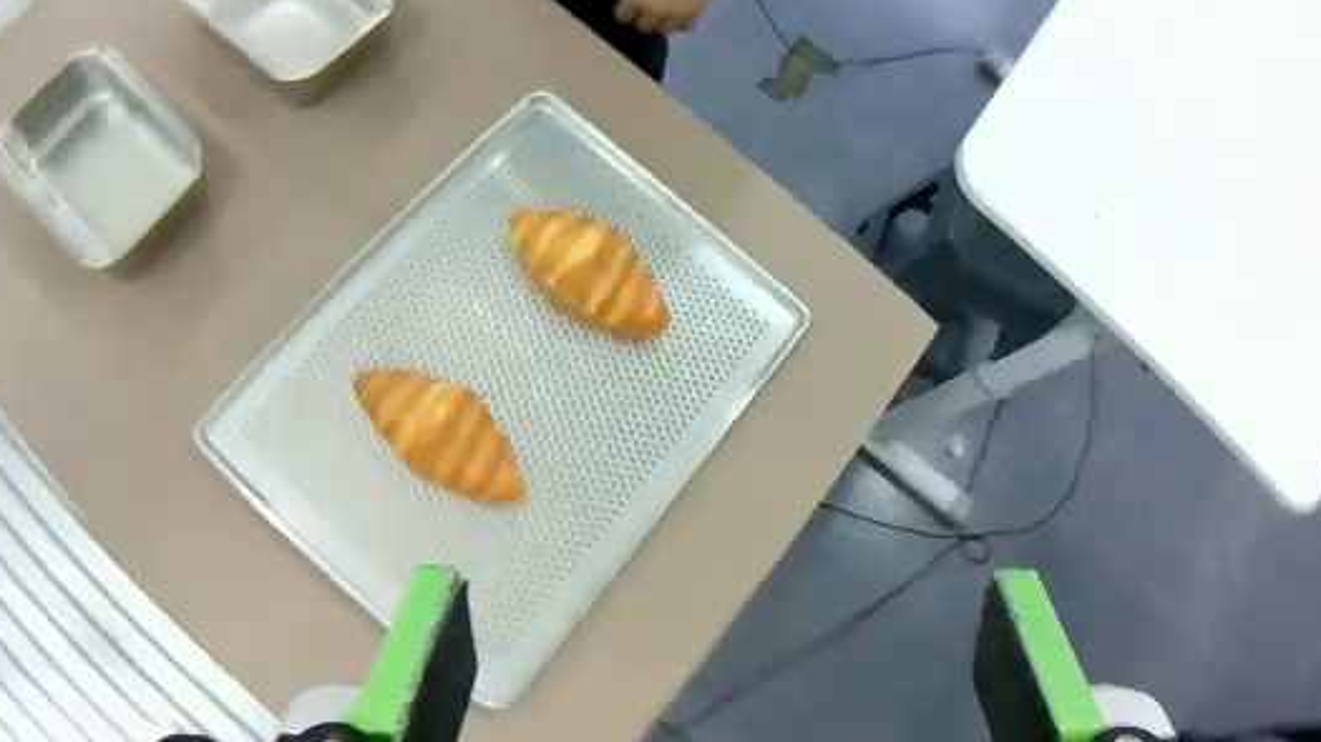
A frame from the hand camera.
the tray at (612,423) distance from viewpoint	69.0 cm
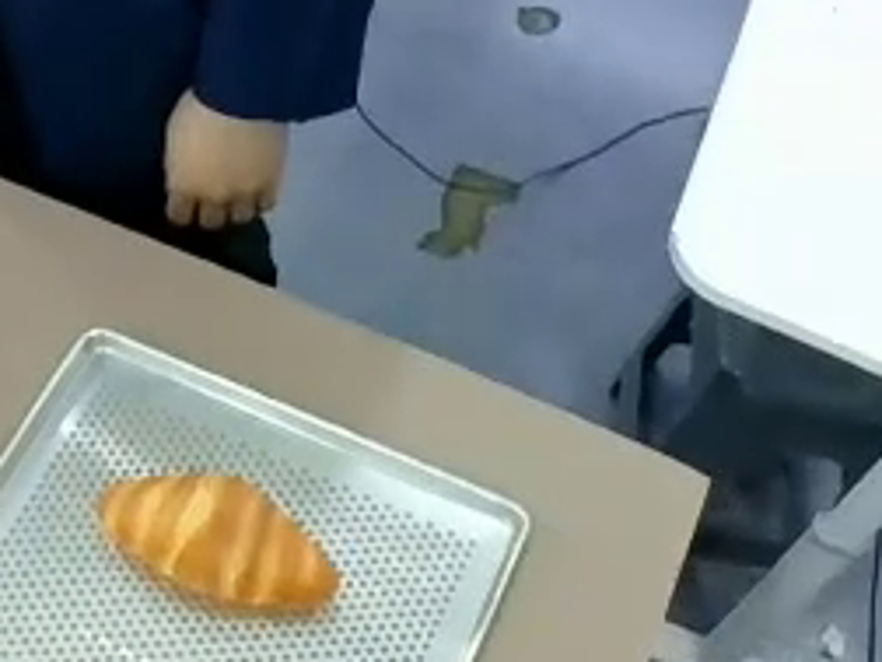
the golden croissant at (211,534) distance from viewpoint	69.7 cm
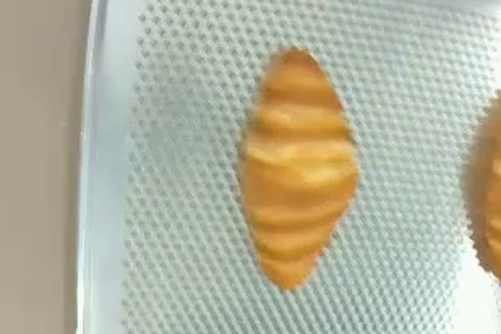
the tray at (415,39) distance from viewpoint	37.5 cm
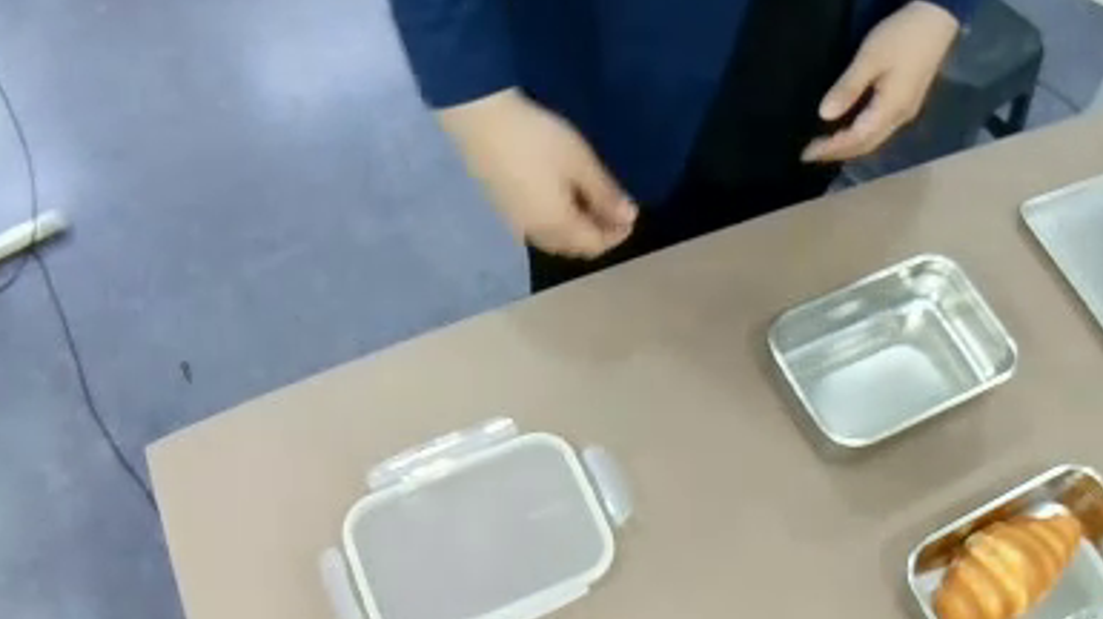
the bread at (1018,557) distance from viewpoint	73.4 cm
